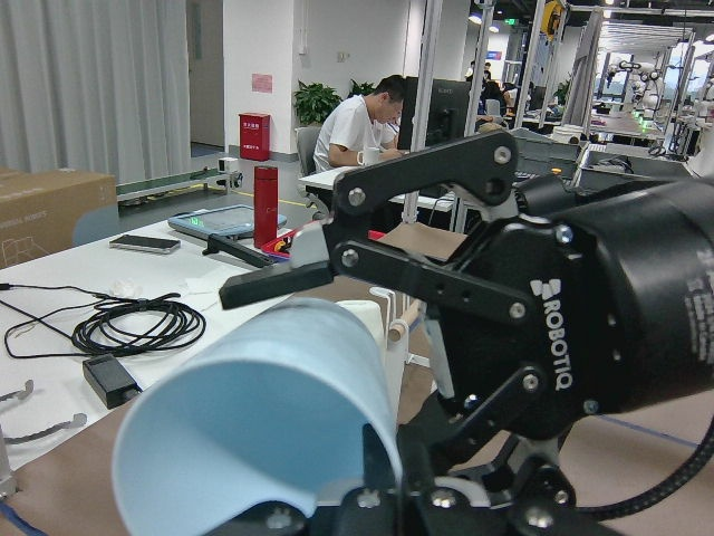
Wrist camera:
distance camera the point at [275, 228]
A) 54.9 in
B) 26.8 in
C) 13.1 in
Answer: A)
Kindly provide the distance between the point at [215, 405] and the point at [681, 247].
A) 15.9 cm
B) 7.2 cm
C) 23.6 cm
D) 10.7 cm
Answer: A)
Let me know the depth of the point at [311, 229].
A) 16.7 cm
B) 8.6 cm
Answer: A)
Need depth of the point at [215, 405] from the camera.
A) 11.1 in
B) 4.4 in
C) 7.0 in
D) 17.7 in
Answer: C)
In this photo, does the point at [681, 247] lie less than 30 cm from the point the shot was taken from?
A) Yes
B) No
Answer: A)
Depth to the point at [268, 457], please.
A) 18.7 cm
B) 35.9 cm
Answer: A)
